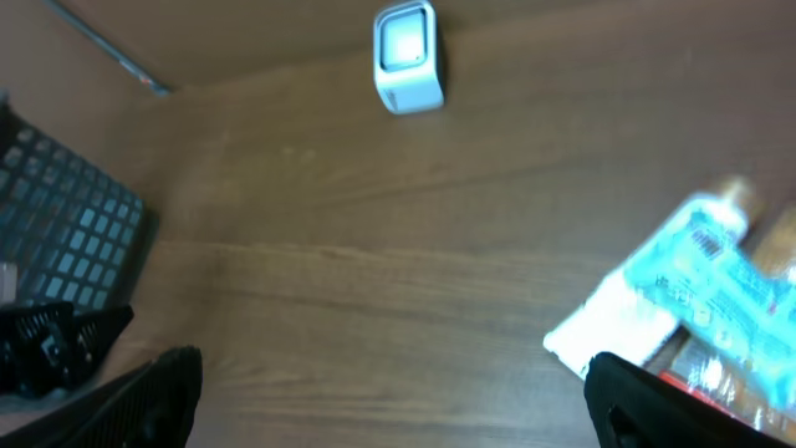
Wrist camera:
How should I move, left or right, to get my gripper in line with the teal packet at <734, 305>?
right
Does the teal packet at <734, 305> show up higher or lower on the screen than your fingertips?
The teal packet at <734, 305> is higher in the photo.
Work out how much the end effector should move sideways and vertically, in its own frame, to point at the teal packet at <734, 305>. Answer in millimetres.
You'd move 245 mm right and 104 mm down.
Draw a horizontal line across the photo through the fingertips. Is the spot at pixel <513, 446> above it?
No.
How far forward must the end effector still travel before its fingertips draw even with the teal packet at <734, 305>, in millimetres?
Estimated 168 mm.
